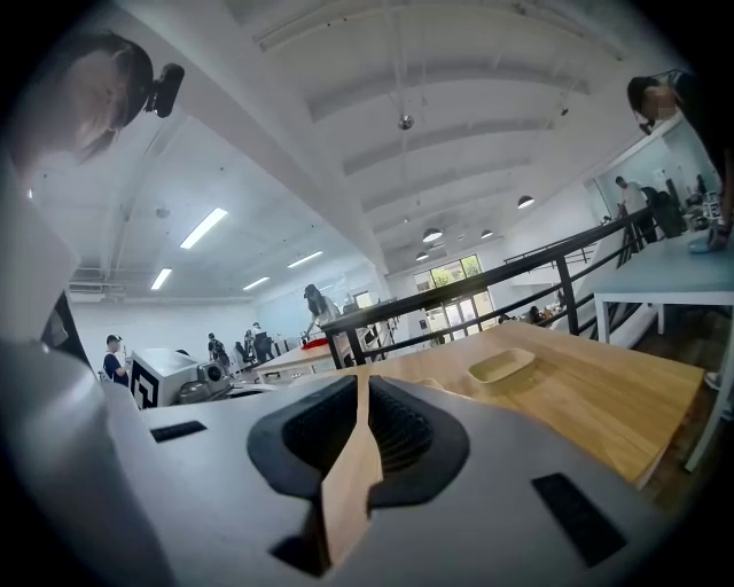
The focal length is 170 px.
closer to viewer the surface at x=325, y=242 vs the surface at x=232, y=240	The surface at x=232, y=240.
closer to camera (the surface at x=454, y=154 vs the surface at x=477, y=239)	The surface at x=454, y=154.
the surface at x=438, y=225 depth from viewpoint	640 centimeters.
